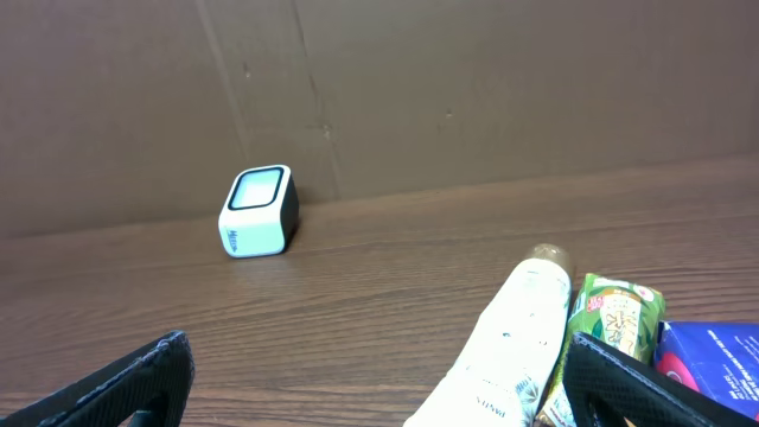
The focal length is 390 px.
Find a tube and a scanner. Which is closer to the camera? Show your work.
Tube: at (510, 349), depth ≈ 26.8 cm
Scanner: at (257, 211), depth ≈ 51.5 cm
Comparison: 26.8 < 51.5
Closer to the camera: tube
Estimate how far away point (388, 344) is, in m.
0.34
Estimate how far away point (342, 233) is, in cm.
54.8
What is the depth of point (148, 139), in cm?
66.5
